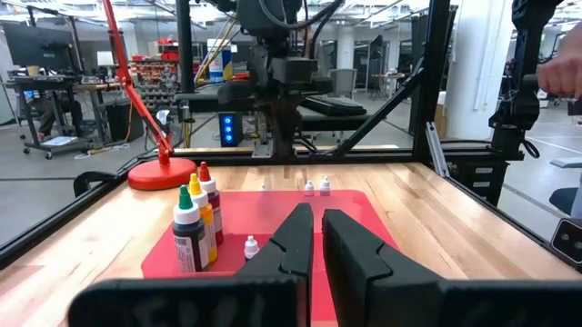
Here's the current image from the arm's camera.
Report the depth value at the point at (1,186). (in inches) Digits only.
102.0
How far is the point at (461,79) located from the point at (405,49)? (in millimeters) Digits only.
918
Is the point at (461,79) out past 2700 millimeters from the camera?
yep
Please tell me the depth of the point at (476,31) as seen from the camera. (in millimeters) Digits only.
3219
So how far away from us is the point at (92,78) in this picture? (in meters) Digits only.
3.668
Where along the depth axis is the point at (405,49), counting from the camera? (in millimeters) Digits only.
3997
